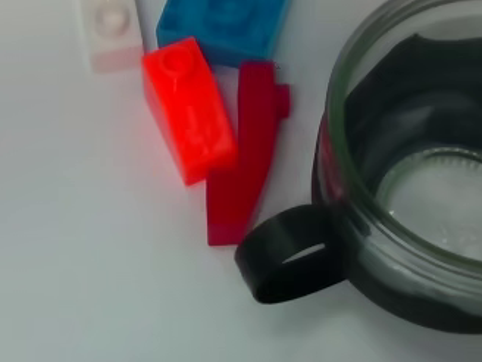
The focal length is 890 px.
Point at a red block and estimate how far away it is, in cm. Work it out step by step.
Position in the image: (180, 87)
Edge pixels: (162, 48), (215, 168)
Size in pixels = sqrt((215 - 162)^2 + (168 - 48)^2) = 131 px
True size ≈ 3.7 cm
Distance from the camera = focal length * true size / size in pixels = 890 * 3.7 / 131 = 25.1 cm
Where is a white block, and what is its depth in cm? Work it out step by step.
Position in the image: (112, 33)
Edge pixels: (81, 19), (136, 9)
Size in pixels = sqrt((136 - 81)^2 + (19 - 9)^2) = 56 px
True size ≈ 1.6 cm
Distance from the camera = focal length * true size / size in pixels = 890 * 1.6 / 56 = 25.4 cm
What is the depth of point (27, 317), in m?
0.232
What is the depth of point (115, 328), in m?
0.230
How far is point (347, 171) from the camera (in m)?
0.204
